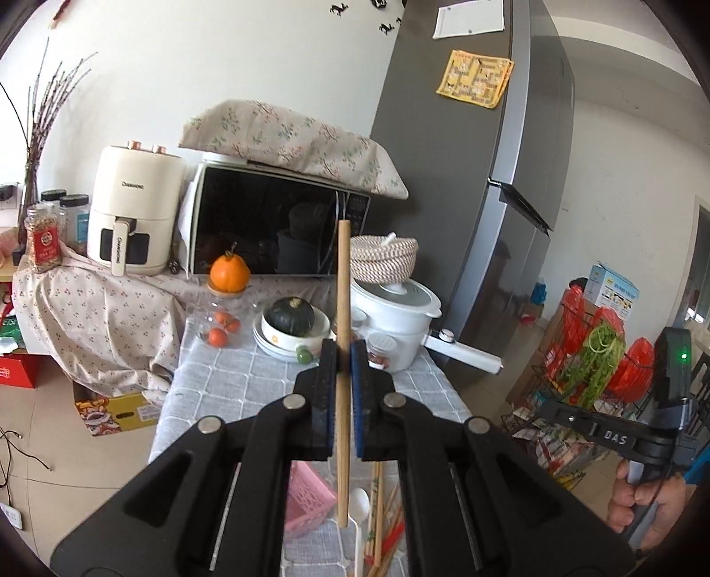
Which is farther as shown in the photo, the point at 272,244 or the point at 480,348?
the point at 480,348

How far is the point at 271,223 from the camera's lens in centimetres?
60.9

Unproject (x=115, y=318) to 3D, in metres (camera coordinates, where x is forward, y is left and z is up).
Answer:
(0.443, 0.503, -0.085)

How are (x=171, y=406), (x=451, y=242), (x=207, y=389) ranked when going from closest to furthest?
(x=171, y=406)
(x=207, y=389)
(x=451, y=242)

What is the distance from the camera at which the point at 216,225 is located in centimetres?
53.3

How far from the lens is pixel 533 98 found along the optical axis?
0.515 metres

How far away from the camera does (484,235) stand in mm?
649

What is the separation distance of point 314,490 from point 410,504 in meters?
0.266

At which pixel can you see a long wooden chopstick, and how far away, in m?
[343, 284], 0.150 m

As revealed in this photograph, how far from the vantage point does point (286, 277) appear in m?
0.715

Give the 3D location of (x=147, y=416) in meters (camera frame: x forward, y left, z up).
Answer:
(0.521, 0.523, -0.365)

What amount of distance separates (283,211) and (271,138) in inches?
6.86

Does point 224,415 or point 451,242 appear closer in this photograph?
point 224,415

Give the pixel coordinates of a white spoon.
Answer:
[358, 502]

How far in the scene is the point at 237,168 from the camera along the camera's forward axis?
1.663ft

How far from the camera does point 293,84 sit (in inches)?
29.93

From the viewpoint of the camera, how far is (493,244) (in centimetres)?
63.0

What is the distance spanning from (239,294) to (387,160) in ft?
1.645

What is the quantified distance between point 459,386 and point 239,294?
0.906m
